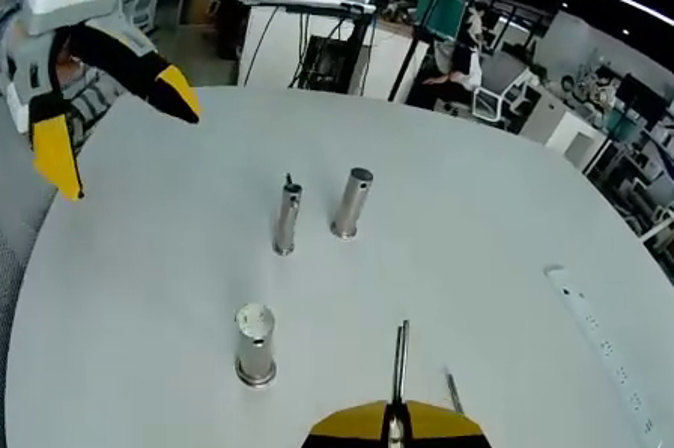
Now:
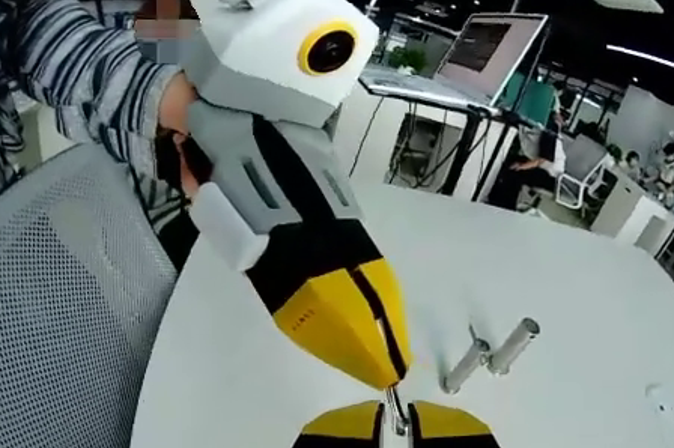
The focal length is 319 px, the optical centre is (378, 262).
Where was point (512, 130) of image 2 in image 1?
[422, 44]
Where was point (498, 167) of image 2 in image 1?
[410, 81]
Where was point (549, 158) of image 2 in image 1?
[464, 72]
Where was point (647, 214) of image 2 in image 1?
[572, 130]
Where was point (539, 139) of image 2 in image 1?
[452, 53]
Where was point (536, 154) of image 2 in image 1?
[449, 67]
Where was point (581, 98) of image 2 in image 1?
[507, 22]
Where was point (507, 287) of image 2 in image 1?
[371, 161]
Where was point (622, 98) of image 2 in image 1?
[550, 23]
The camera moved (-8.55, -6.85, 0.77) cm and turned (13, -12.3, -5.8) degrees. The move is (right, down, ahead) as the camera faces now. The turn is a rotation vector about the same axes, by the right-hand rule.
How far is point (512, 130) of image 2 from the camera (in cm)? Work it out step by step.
Same point in image 1: (422, 44)
Lens distortion: too large to triangulate
Estimated depth ≈ 188.5 cm
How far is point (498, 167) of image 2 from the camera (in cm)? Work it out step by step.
Same point in image 1: (410, 81)
Lens distortion: too large to triangulate
Estimated depth ≈ 210.4 cm
